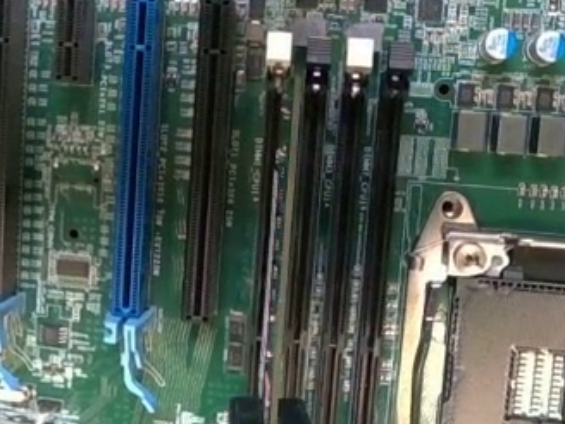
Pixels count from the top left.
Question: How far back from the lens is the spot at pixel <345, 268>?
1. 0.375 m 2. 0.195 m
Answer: 2

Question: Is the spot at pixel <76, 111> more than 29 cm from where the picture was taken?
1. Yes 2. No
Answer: 2

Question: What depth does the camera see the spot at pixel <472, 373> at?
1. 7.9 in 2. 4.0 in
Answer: 1

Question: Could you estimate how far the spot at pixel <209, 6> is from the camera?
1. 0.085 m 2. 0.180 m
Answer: 2

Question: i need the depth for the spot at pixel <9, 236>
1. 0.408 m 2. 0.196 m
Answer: 2

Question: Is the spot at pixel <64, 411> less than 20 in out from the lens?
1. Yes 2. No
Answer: 1

